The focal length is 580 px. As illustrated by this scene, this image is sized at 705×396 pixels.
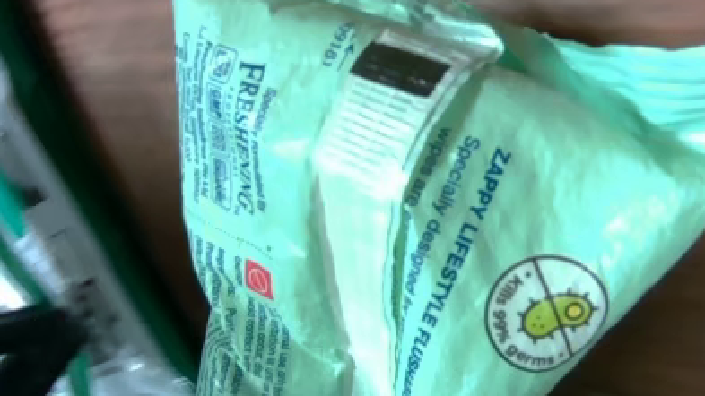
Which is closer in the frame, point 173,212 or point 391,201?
point 391,201

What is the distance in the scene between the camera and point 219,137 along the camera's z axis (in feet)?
0.321

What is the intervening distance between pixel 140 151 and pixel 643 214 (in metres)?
0.135

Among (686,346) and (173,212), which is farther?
(173,212)

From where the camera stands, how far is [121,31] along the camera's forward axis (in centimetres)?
15.3

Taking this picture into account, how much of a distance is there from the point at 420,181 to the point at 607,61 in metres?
0.029

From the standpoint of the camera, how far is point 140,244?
174 millimetres

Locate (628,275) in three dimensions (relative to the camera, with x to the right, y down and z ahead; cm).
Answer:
(3.0, 0.8, 6.0)

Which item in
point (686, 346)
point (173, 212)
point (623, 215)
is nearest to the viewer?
point (623, 215)

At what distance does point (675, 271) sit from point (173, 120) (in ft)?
0.387

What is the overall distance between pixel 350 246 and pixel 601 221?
0.111 ft

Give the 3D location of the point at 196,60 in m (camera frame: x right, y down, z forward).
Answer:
(-0.024, -0.022, 0.098)

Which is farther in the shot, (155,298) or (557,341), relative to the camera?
(155,298)

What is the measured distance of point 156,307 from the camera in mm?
167

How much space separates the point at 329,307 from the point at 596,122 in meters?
0.053

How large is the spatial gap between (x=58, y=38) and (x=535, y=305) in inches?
6.25

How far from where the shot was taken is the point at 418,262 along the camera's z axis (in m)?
0.069

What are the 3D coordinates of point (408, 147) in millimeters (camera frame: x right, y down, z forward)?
(7, -6, 70)

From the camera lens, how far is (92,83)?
0.169 m

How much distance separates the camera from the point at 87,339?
179 mm

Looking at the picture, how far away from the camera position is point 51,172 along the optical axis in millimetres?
171

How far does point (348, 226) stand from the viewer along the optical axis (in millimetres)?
79

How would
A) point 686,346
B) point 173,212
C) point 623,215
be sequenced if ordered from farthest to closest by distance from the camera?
1. point 173,212
2. point 686,346
3. point 623,215
